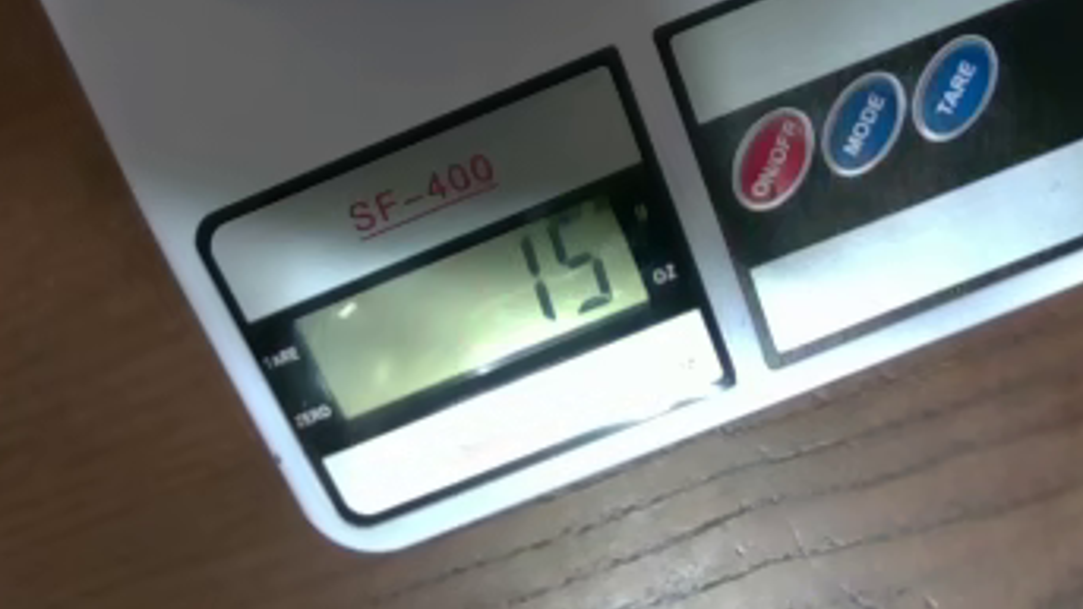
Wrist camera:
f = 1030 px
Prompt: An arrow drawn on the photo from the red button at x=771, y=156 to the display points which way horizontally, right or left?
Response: left

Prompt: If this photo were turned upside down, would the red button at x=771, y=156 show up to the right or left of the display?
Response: left

